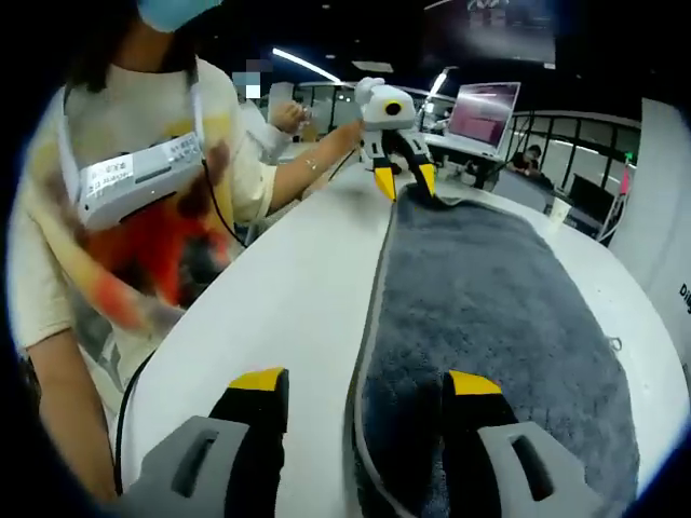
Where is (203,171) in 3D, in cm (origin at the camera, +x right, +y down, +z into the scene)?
(-20.0, -12.8, 22.7)

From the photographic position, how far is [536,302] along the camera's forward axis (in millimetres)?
207

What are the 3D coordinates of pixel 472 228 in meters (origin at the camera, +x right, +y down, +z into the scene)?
(0.192, -0.070, 0.346)

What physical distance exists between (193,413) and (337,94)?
5.96 metres

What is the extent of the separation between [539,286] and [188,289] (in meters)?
0.47

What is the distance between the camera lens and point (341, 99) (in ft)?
14.16

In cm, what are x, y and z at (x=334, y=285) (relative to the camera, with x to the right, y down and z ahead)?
(-2.1, 1.4, 20.7)

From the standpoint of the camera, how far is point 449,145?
478 millimetres

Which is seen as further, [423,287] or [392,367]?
[423,287]

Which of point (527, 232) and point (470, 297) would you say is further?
point (527, 232)

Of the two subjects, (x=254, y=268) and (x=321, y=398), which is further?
(x=254, y=268)

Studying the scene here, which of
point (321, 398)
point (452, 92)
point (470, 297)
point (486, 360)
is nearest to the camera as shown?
point (321, 398)

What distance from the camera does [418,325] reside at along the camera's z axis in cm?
17.1

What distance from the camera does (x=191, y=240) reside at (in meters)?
0.25

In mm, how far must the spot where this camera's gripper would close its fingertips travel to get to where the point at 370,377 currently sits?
13

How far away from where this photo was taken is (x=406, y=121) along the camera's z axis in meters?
0.28

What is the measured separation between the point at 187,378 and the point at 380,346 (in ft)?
0.46

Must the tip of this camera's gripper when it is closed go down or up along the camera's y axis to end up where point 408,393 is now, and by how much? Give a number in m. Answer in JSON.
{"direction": "down", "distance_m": 0.021}

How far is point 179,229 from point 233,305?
15.8 cm

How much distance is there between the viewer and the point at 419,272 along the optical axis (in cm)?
22.8

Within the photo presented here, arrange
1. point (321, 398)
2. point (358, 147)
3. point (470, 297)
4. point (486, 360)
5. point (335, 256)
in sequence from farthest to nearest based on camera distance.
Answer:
point (358, 147) → point (335, 256) → point (470, 297) → point (486, 360) → point (321, 398)

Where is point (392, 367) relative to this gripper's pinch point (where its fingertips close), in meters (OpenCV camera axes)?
(0.011, 0.009, 0.011)

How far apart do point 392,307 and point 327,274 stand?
7.1 cm

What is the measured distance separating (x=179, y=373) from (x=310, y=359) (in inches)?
3.88

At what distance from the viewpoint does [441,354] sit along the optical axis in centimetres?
15.0

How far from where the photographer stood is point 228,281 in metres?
0.20

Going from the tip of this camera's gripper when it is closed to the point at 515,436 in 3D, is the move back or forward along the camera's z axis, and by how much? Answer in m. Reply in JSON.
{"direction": "back", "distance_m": 0.082}
